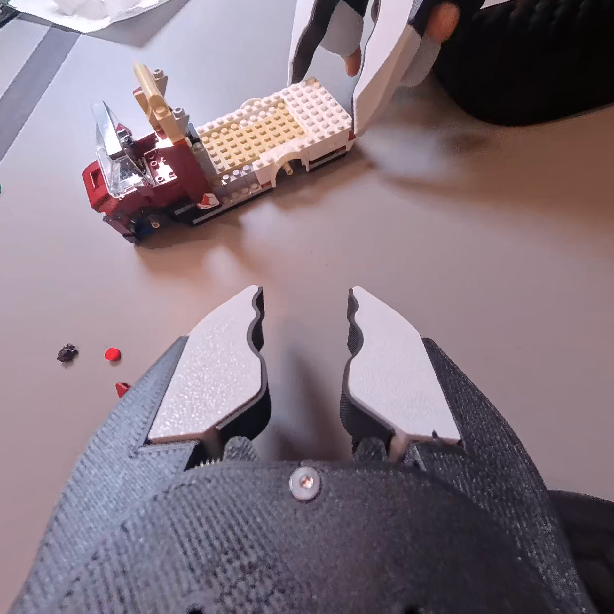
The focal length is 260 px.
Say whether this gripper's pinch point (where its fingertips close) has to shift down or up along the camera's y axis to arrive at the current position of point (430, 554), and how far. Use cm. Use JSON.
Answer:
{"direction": "down", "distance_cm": 4.9}

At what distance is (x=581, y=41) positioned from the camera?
0.197 metres

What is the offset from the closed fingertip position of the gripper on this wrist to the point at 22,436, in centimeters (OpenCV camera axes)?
(-16.6, 8.5, 0.7)

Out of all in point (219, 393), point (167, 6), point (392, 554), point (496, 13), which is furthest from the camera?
point (167, 6)

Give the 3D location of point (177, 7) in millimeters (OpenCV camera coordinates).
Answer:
(-151, -349, 301)

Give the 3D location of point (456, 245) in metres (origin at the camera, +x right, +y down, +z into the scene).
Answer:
(0.099, -0.041, 0.172)

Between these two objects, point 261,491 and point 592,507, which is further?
point 592,507

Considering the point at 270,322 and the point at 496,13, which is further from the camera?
the point at 496,13

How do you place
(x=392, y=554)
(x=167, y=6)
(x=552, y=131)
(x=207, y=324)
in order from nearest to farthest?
1. (x=392, y=554)
2. (x=207, y=324)
3. (x=552, y=131)
4. (x=167, y=6)

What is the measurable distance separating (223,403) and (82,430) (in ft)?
0.467

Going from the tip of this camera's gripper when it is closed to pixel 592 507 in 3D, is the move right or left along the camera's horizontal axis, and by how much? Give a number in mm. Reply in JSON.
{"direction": "right", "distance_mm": 122}

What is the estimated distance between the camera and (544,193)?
179 millimetres

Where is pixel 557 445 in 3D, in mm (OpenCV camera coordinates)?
(126, 70, 130)

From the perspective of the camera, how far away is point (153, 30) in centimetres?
28.8

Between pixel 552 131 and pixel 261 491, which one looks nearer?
pixel 261 491

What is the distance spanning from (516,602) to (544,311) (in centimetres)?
16.4

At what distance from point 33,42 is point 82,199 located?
273 mm

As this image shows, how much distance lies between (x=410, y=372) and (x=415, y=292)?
0.315 feet

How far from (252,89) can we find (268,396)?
28.7 centimetres

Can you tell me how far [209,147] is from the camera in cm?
18.6

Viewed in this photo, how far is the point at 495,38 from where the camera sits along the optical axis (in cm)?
20.8

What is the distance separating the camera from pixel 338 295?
0.167 meters

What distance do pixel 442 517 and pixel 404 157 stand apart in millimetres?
224

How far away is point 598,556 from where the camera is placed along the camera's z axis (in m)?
0.100

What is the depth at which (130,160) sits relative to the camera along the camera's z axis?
157 millimetres

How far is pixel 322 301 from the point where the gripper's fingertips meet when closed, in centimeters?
2.5

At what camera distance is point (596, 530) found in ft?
0.341
